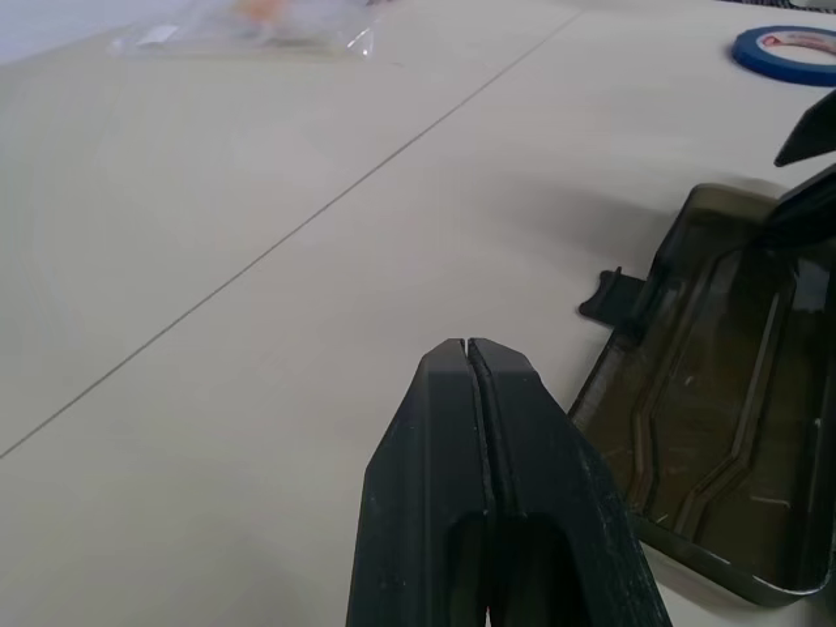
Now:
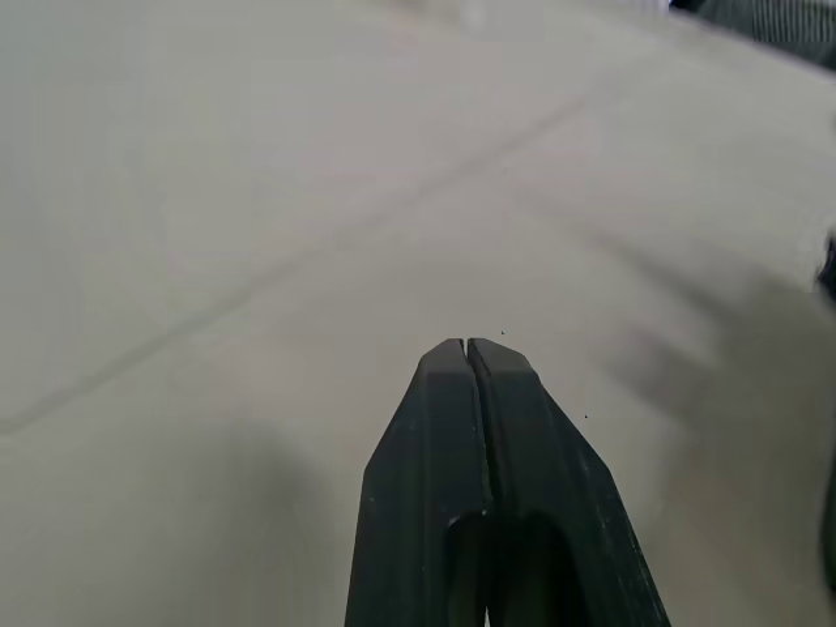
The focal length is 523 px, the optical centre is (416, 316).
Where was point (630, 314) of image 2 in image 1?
[473, 273]
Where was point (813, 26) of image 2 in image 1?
out of view
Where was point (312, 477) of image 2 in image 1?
[205, 439]
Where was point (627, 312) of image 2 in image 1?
[471, 272]
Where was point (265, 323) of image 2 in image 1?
[179, 342]
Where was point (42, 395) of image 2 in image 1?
[25, 421]
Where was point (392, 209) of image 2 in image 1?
[283, 233]
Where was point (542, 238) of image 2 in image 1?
[407, 227]
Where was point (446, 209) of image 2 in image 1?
[327, 222]
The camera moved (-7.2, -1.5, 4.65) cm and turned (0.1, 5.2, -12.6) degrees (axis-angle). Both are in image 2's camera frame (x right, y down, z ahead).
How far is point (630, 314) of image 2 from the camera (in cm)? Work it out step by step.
Same point in image 1: (473, 273)
Lens distortion: small
With the camera's turn undone = (473, 273) rotated by (-0.1, -5.2, 12.6) degrees = (434, 282)
Disparity in x = 434 - 630 = -196 px
Pixels from centre = 434 - 416 = 18 px
Depth = (focal length * move right - pixels from centre * move ahead) / disparity = (523 * (-7.2) - 18 * 4.65) / (-196) = (-3765.6 - 83.7) / (-196) = -3849.3 / (-196) = 19.6 cm
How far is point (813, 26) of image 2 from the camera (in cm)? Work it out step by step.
Same point in image 1: out of view, so can't triangulate
Estimated depth ≈ 63.9 cm
